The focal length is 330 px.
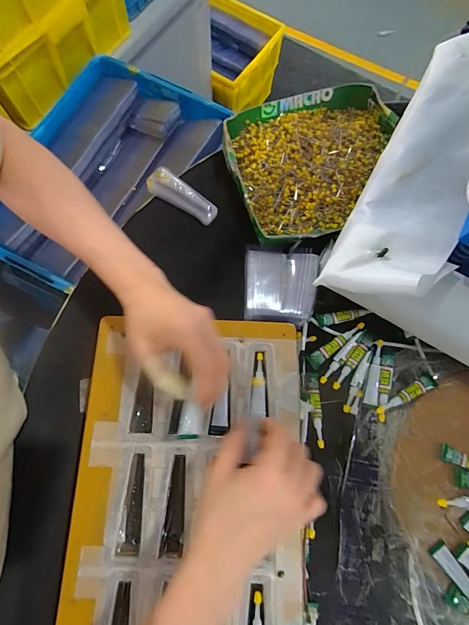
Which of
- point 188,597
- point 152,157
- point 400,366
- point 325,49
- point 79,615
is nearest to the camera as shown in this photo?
point 188,597

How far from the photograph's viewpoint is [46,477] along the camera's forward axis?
0.351 meters

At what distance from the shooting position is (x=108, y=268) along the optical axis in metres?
0.299

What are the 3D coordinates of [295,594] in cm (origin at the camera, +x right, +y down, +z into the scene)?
(5.9, 27.1, 31.2)

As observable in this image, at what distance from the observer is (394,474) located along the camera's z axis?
0.380m

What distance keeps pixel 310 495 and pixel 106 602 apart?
8.54 inches

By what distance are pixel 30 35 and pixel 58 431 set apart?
0.689 metres

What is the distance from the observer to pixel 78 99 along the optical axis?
2.448ft

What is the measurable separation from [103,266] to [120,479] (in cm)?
21.6

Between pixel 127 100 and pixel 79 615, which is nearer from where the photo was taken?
pixel 79 615

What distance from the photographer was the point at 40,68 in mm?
671

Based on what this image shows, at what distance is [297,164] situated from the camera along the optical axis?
456 millimetres

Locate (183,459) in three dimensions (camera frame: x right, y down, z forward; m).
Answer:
(-0.053, 0.154, 0.341)

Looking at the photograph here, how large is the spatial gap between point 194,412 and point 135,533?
14.8 centimetres

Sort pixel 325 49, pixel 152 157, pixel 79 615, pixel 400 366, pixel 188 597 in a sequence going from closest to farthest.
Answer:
1. pixel 188 597
2. pixel 79 615
3. pixel 400 366
4. pixel 152 157
5. pixel 325 49

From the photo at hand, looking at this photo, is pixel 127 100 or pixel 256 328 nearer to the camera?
pixel 256 328

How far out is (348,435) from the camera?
39.1cm

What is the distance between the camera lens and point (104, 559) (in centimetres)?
30.9

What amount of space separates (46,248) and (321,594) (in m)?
0.760

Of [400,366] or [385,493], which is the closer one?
[385,493]

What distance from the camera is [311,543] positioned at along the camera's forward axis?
1.168 feet

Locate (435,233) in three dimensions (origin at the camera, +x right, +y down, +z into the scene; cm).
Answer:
(21.6, -8.5, 35.1)
